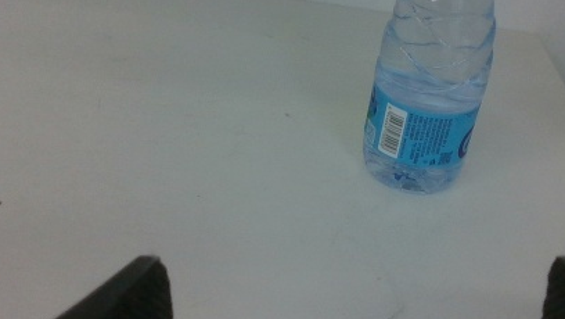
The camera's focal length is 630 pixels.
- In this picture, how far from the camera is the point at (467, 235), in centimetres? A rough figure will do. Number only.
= 36
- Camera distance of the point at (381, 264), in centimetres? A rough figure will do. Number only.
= 34
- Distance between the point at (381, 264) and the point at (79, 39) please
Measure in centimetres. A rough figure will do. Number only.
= 31
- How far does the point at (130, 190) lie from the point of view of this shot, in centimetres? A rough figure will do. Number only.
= 37
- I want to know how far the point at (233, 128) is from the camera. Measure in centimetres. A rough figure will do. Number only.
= 43
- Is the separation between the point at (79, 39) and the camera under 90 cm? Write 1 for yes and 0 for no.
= 1
